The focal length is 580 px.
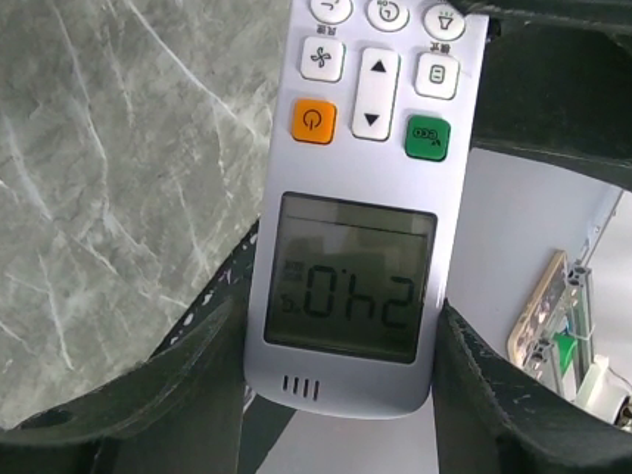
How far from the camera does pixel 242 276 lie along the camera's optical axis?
0.300 m

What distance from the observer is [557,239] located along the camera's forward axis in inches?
26.75

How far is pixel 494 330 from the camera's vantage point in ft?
1.967

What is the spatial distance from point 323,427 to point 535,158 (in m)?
0.291

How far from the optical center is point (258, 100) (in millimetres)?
281

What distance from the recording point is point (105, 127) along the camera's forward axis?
22.9 centimetres

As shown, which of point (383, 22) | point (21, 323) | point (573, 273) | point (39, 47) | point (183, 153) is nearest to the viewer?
point (383, 22)

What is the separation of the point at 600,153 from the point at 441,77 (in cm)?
5.4

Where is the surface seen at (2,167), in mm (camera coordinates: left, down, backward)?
(106, -24, -206)

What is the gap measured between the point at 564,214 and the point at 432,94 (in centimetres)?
61.3

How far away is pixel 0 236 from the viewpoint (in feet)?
0.696

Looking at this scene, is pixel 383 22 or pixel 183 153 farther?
pixel 183 153

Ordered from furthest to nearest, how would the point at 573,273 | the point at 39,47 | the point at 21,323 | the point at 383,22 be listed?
the point at 573,273 → the point at 21,323 → the point at 39,47 → the point at 383,22

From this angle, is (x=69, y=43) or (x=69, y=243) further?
(x=69, y=243)

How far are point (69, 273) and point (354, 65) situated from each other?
0.157m

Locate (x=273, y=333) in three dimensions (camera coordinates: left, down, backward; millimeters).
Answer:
(10, 22, -134)

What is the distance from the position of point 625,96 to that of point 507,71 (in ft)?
0.109

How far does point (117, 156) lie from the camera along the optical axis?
0.236 m

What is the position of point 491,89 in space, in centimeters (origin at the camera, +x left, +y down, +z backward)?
(-4.7, -4.0, -15.1)

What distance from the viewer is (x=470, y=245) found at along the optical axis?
0.497m

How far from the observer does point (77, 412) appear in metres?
0.080

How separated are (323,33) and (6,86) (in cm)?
12.5

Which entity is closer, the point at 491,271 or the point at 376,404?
the point at 376,404
